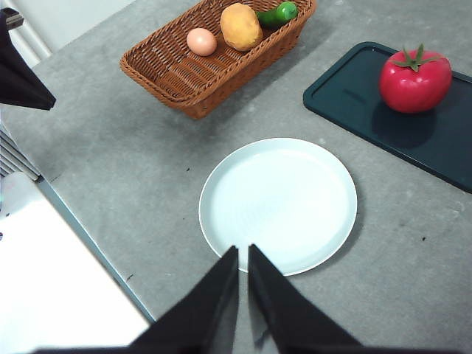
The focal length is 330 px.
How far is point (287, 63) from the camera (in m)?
0.552
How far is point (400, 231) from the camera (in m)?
0.360
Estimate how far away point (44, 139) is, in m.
0.574
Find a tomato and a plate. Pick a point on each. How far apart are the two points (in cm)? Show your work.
Tomato: pixel (414, 80), depth ≈ 39.2 cm
Plate: pixel (278, 204), depth ≈ 40.4 cm
Difference across the image ≈ 21.6 cm
Depth difference = 40.4 − 39.2 = 1.2 cm
Total distance = √(difference across the image² + depth difference²) = √(21.6² + 1.2²) = 21.6 cm
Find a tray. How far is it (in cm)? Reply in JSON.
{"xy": [442, 141], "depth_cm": 40.5}
